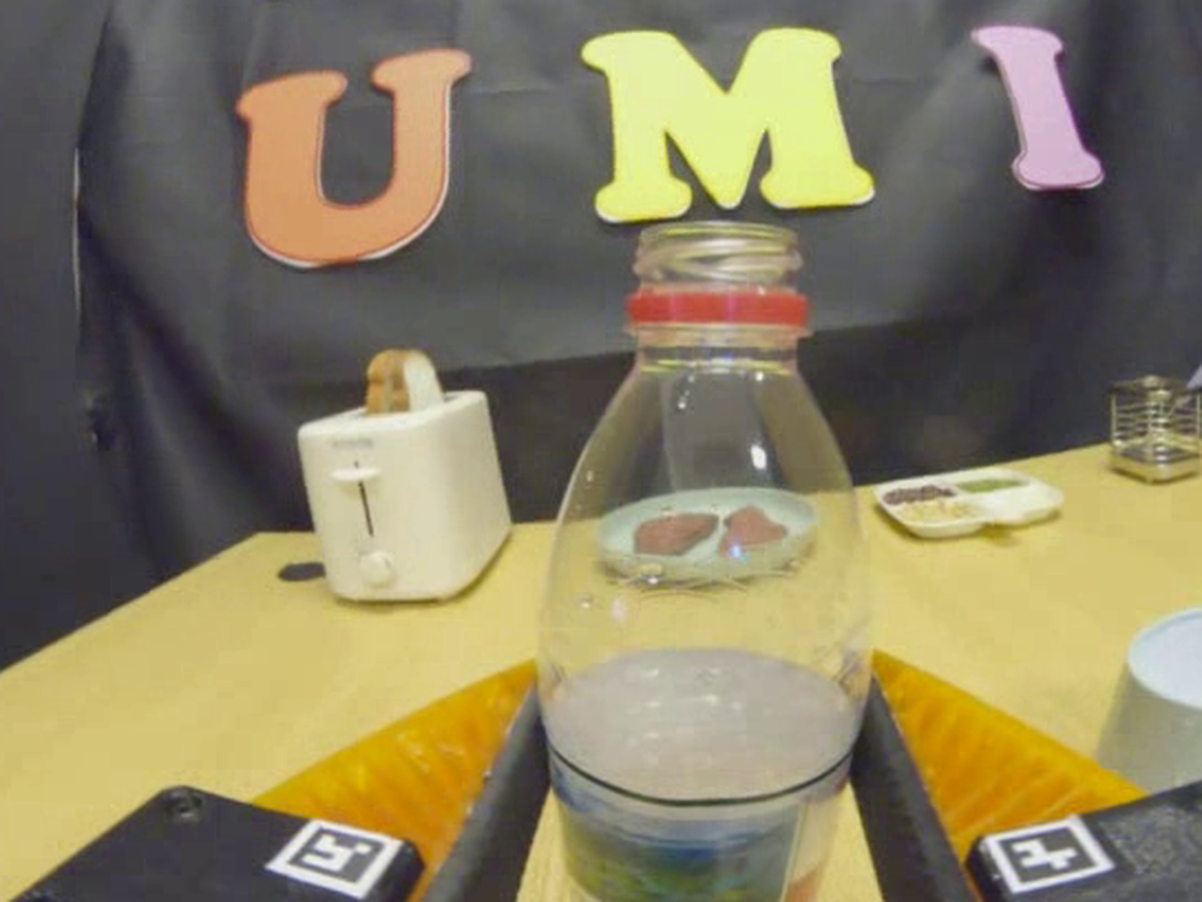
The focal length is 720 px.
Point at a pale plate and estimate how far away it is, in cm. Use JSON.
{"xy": [710, 564], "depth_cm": 10.4}
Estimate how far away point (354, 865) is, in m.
0.062
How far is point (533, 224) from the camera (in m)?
0.806
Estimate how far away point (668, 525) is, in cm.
10.6
